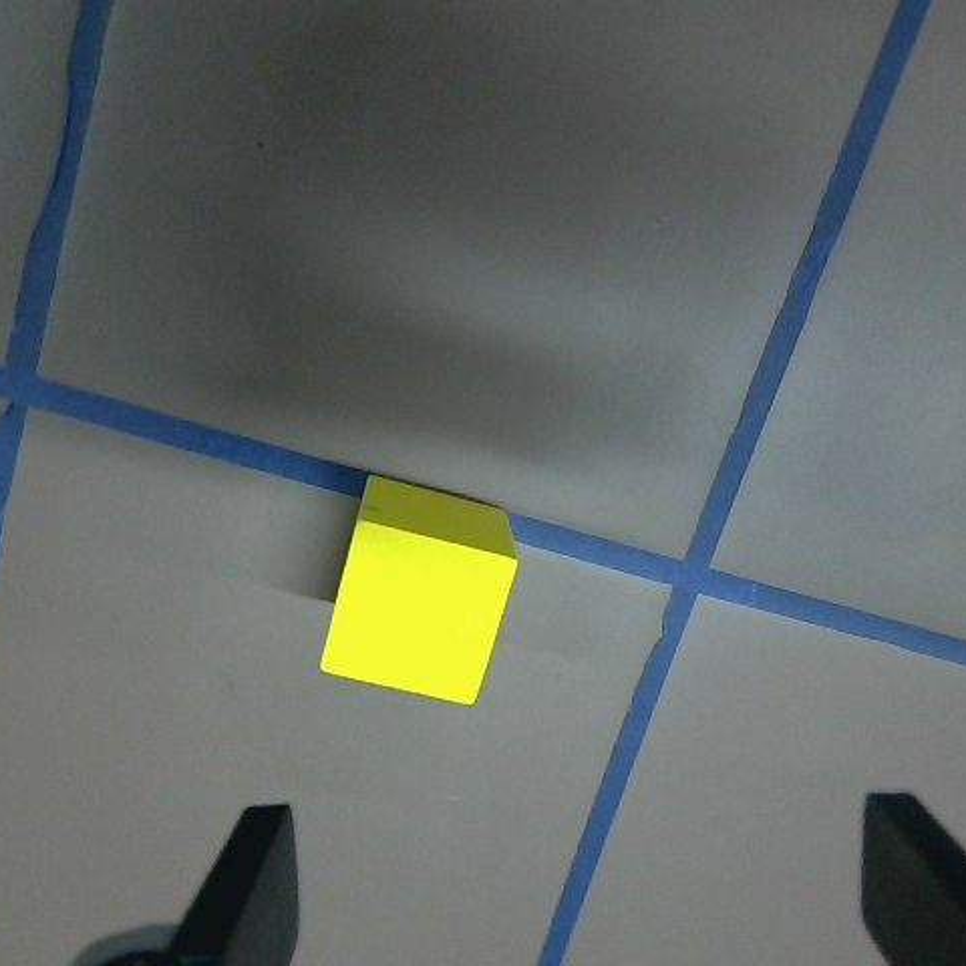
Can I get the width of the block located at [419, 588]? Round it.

5 cm

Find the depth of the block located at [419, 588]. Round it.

27 cm

